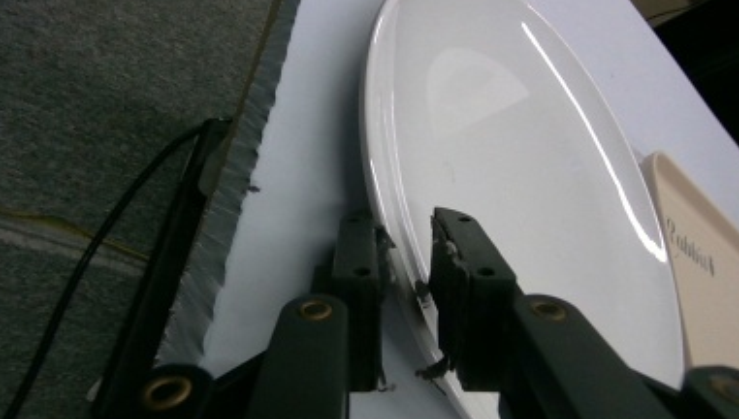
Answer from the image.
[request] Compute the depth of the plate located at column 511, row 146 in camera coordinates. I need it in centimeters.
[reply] 20.3 cm
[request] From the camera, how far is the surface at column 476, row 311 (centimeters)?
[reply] 7.6 cm
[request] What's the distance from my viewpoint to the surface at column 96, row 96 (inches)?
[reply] 27.5 in
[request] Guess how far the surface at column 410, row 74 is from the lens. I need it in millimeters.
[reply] 166 mm
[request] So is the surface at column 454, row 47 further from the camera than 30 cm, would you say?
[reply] No
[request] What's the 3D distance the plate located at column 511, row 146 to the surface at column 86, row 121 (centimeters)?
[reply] 72.0 cm
